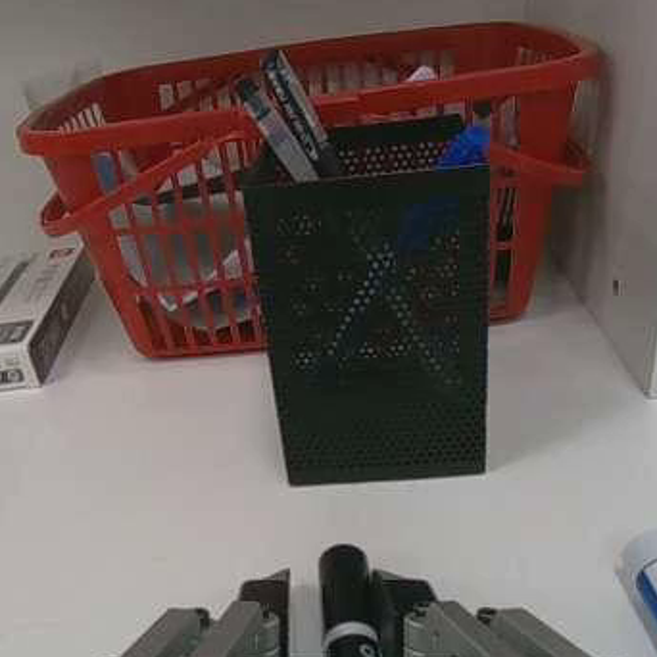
What's the biggest dimension of the black pen cup, in cm? Digits only.
12.8
Would the black pen cup go between two walls 16 cm apart? (Y/N)
Y.
Which is the more distant of the red basket and the black pen cup?
red basket
